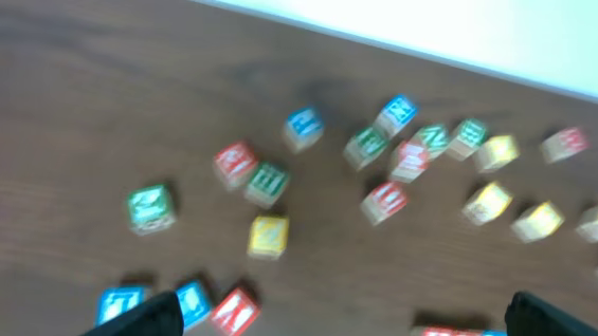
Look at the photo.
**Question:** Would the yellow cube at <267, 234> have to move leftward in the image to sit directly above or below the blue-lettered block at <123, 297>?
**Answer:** yes

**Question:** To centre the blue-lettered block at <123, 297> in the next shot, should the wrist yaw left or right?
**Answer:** left

